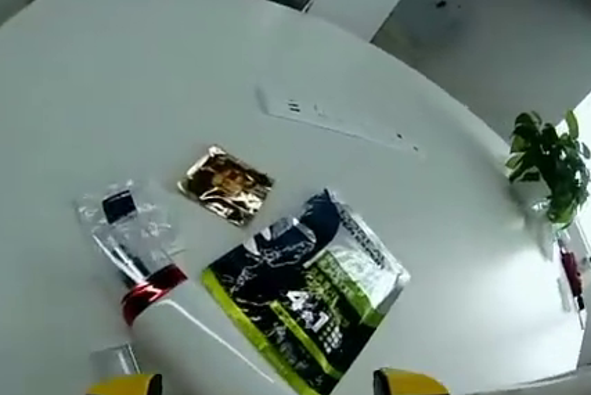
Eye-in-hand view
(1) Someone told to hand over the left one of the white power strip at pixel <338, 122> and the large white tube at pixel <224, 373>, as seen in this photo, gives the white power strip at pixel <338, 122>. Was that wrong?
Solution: Yes
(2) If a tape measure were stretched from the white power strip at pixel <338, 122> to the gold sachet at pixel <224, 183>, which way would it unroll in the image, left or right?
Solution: Left
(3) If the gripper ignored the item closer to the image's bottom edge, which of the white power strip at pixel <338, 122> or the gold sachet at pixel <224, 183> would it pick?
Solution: The white power strip
